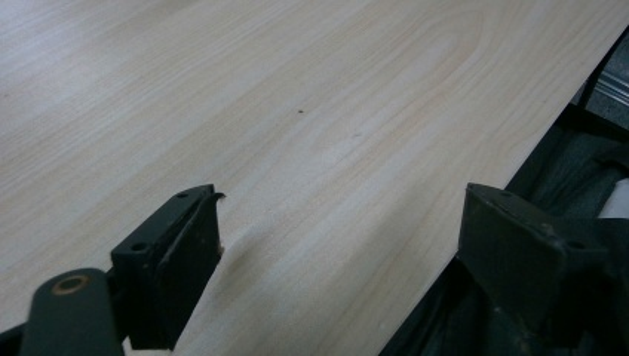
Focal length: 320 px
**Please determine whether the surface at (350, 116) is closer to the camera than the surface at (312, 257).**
No.

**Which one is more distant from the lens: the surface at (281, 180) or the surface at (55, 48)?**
The surface at (55, 48).

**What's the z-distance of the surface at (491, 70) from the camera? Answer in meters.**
0.156m.

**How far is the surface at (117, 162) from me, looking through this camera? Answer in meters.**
0.129m.

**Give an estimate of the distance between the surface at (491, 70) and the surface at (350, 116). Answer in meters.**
0.076m.

